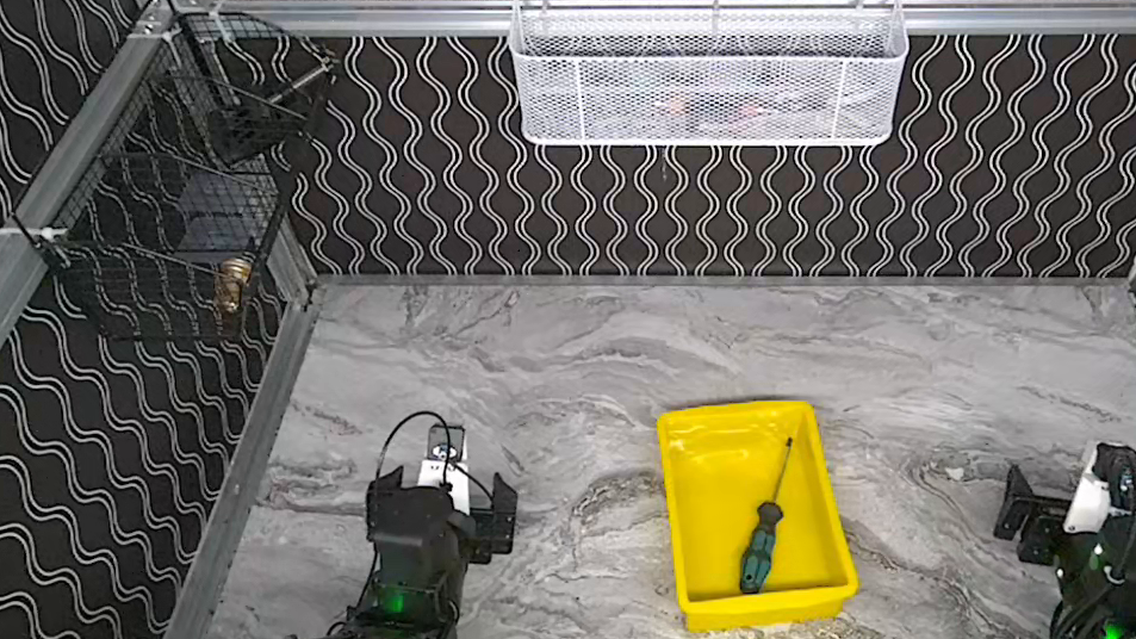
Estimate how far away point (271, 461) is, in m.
1.048
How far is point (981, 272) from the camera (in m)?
1.263
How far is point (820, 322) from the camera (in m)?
1.189
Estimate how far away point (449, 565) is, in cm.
74.0
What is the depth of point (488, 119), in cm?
109.0
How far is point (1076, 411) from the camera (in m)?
1.109
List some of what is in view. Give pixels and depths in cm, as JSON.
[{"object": "green handled screwdriver", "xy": [757, 564], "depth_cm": 92.7}, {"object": "black wire basket", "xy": [179, 200], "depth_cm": 93.0}, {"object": "yellow plastic bin", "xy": [721, 466], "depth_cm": 104.1}, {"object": "aluminium horizontal back rail", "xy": [192, 16], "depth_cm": 92.7}]
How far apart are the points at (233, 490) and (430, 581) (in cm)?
50.2
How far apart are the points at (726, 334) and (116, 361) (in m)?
0.688
